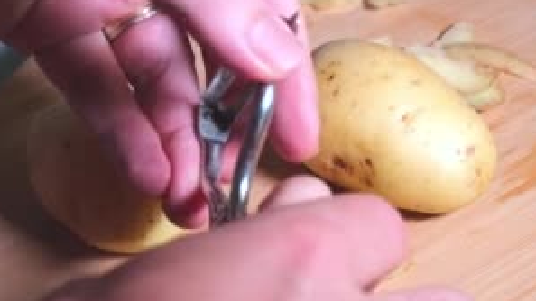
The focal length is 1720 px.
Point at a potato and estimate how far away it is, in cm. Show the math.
Position in the image: (397, 130)
Opposite edges: (314, 62), (479, 195)
Size in pixels = √((479 - 314)² + (195 - 62)²) = 212 px
Physical size ≈ 8.2 cm
Distance = focal length × physical size / size in pixels = 1720 × 8.2 / 212 = 66.5 cm
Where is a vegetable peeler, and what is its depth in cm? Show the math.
Position in the image: (219, 134)
Opposite edges: (217, 226), (286, 18)
Size in pixels = √((286 - 217)² + (226 - 18)²) = 219 px
Physical size ≈ 7.4 cm
Distance = focal length × physical size / size in pixels = 1720 × 7.4 / 219 = 58.1 cm
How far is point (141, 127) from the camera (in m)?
0.627
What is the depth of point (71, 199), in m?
0.646
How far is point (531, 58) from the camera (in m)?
0.764
